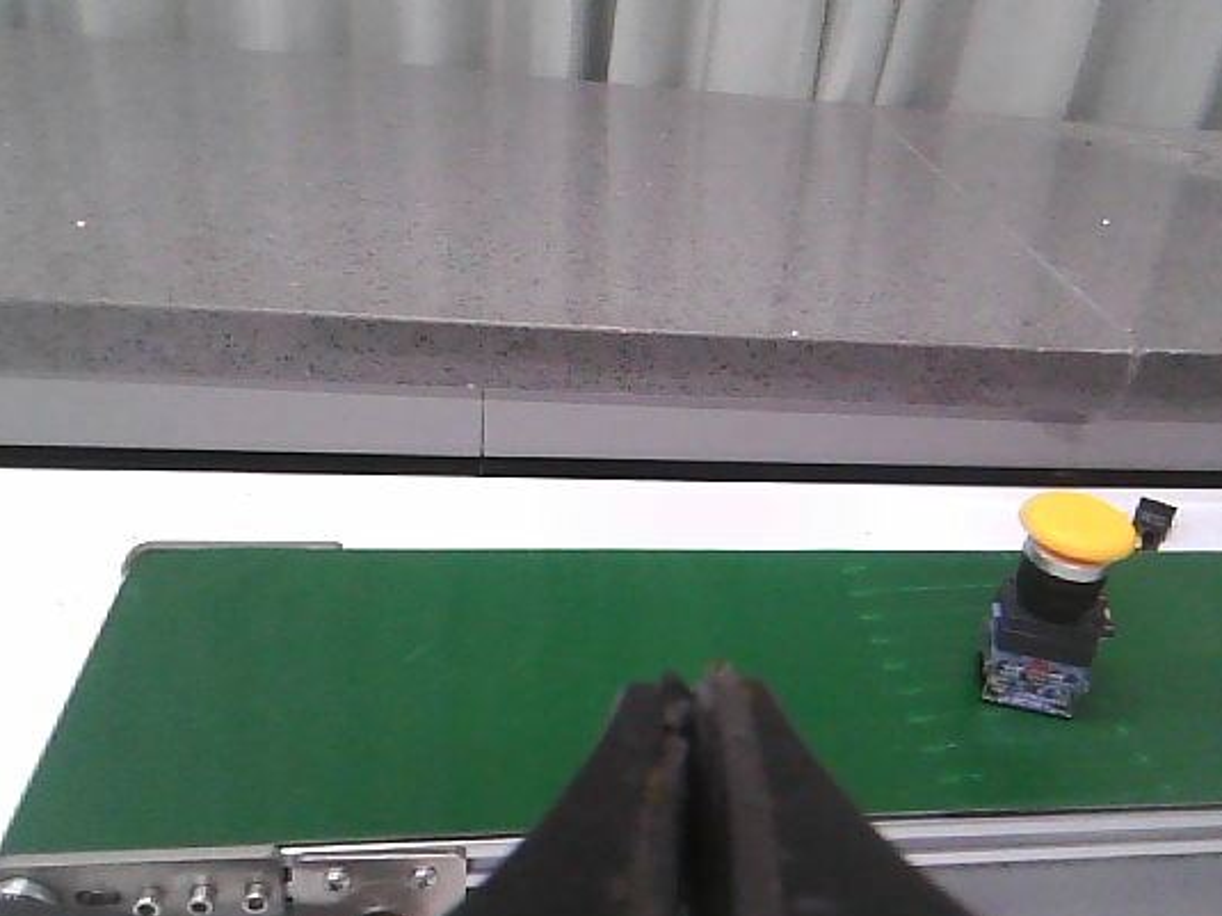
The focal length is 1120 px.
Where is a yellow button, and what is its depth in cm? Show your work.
Position in the image: (1079, 526)
Opposite edges: (1024, 527), (1131, 527)
Size in the image = 1131 - 1024 = 107 px
True size ≈ 3.7 cm
Depth = focal length · true size / size in the image = 1120 · 3.7 / 107 = 38.7 cm
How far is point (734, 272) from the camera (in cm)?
69.6
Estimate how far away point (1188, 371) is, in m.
0.665
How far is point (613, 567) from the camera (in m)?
0.457
